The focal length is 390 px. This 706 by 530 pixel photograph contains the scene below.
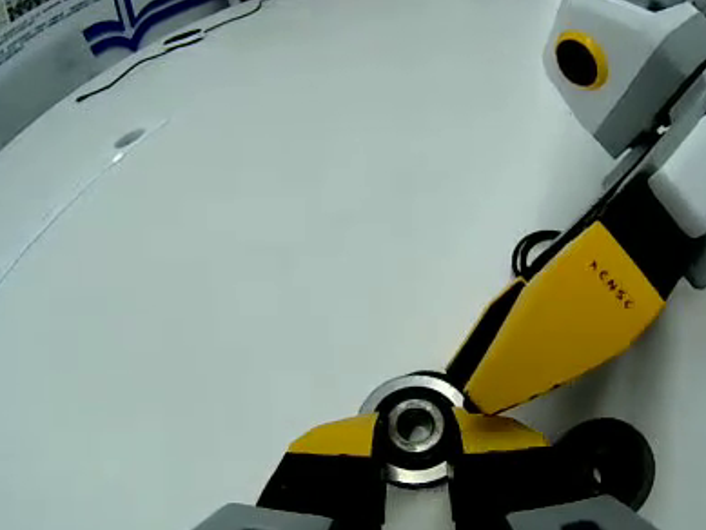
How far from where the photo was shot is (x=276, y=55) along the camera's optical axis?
47.4cm

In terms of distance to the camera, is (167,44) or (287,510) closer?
(287,510)

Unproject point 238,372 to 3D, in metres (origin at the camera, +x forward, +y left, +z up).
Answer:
(0.169, 0.054, -0.050)

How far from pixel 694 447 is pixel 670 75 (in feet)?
0.504

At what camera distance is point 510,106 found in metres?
0.292

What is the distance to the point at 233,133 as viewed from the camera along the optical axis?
0.326m

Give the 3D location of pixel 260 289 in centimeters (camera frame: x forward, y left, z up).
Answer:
(20.0, 4.9, -1.3)

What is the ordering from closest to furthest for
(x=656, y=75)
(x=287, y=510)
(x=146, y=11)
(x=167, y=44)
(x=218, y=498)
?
(x=287, y=510) < (x=656, y=75) < (x=218, y=498) < (x=167, y=44) < (x=146, y=11)

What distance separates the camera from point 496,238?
19.7cm

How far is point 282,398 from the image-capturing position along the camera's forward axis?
0.518 feet

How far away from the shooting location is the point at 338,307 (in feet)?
0.606

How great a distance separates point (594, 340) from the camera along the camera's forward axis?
72mm

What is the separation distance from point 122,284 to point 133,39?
2211mm

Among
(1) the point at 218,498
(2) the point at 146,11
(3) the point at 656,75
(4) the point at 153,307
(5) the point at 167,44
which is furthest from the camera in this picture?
(2) the point at 146,11

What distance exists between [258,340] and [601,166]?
0.249 metres

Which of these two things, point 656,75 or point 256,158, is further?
point 256,158

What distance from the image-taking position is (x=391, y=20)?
534 mm

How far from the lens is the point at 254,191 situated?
25.8 cm

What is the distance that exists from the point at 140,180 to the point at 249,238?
0.526ft

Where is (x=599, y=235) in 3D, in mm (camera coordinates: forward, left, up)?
(73, -55, 6)

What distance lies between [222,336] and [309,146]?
0.166 metres

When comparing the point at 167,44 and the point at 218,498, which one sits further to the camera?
the point at 167,44

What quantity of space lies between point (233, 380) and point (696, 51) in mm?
237
